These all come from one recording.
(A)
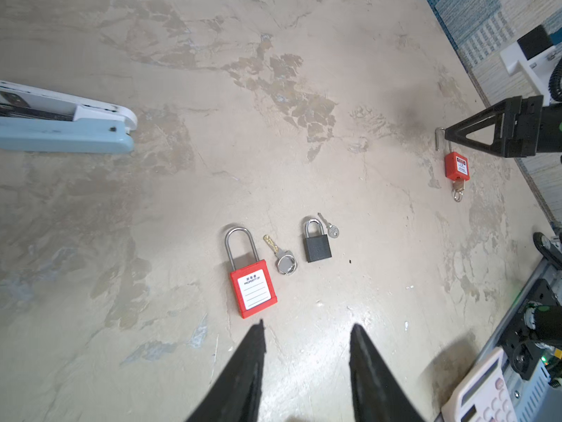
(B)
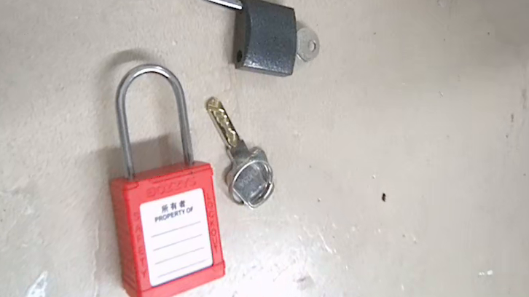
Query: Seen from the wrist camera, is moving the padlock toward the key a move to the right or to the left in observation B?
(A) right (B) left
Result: (A)
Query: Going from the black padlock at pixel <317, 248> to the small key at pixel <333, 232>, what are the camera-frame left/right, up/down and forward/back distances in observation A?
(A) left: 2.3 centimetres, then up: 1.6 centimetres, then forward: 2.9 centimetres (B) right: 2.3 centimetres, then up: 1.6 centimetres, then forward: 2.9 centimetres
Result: (B)
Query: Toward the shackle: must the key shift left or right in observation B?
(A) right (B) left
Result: (B)
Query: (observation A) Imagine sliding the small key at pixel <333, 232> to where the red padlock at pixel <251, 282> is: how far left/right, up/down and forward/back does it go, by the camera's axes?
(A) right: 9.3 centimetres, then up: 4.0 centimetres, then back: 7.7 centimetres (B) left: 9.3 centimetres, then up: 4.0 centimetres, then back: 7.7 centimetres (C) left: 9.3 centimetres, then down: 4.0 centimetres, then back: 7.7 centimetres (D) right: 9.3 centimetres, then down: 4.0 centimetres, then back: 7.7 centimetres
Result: (C)
